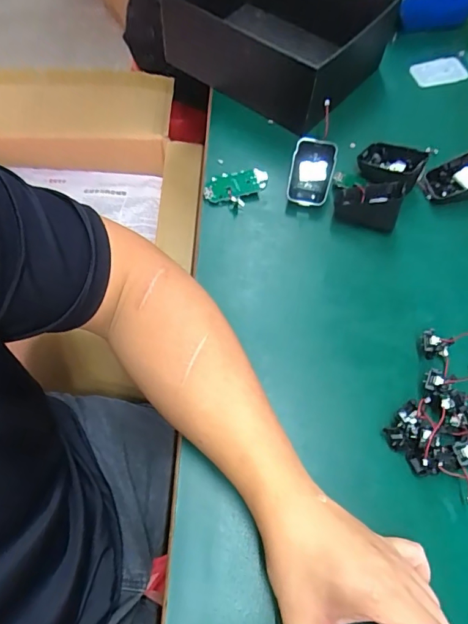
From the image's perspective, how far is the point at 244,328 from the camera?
44.3cm

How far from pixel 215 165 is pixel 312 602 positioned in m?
0.454

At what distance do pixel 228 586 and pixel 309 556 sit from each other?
0.284 ft

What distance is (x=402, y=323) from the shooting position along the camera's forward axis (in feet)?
1.446

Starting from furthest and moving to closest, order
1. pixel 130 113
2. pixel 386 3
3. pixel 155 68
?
pixel 155 68
pixel 130 113
pixel 386 3

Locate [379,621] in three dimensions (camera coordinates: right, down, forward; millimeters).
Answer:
(90, 192, 257)

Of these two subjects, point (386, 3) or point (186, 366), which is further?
point (386, 3)

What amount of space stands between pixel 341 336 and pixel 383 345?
4.1 cm

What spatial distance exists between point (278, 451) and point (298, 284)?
7.45 inches

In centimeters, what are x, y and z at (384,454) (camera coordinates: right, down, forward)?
(13.0, 12.6, 37.7)

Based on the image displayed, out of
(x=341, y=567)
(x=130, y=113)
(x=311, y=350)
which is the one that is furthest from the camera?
(x=130, y=113)

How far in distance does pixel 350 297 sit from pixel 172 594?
1.040 ft

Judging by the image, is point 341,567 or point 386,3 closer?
point 341,567

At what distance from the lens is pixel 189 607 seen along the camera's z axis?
1.045ft

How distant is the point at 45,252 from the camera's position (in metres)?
0.300

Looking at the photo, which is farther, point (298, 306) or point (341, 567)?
point (298, 306)

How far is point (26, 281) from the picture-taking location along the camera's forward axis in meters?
0.296

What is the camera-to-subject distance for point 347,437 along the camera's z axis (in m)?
0.386

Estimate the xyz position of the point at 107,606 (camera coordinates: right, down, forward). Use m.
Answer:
(-0.122, 0.286, 0.388)

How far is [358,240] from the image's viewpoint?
489mm

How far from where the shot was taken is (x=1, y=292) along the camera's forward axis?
28.6 centimetres

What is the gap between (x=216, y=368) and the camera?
1.126 ft

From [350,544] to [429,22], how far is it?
2.235 ft
